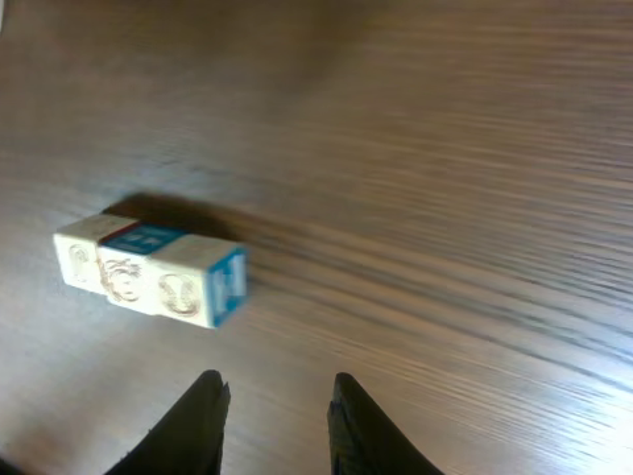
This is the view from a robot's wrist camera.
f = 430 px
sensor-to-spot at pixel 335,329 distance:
0.19 m
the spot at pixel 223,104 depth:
0.17 m
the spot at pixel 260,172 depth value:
0.18 m
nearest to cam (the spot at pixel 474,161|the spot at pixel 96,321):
the spot at pixel 474,161
